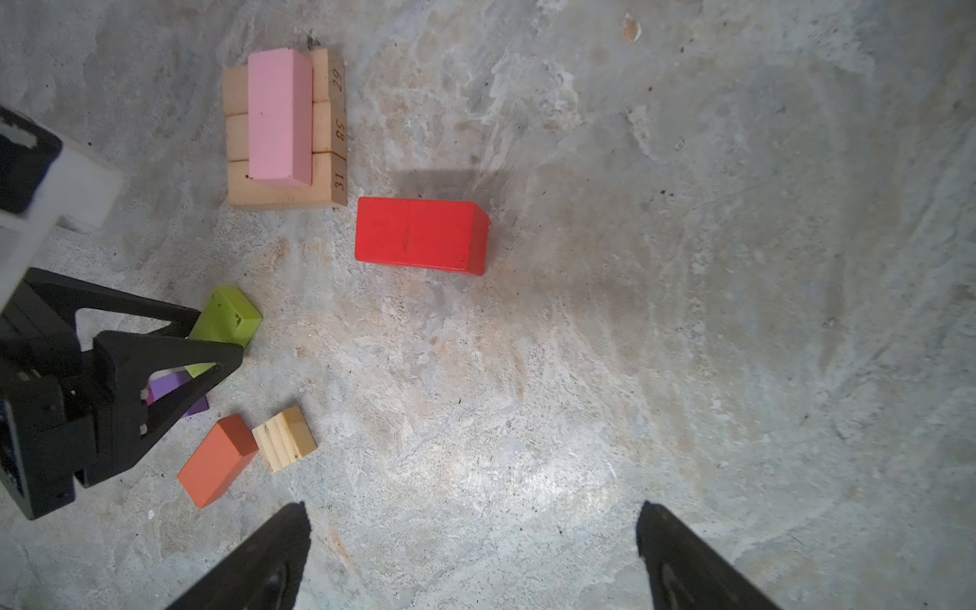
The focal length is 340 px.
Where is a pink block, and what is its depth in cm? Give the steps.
Location: (280, 122)
Edge pixels: (248, 117), (312, 117)
Apparent span = 312 - 248 = 64 px
Actual span ≈ 3.3 cm
Depth = focal length * actual span / apparent span = 340 * 3.3 / 64 = 17.5 cm
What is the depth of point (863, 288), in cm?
14.0
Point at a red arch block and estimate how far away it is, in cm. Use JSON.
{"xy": [419, 235], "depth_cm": 16.2}
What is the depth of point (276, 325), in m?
0.23
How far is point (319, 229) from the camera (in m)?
0.21
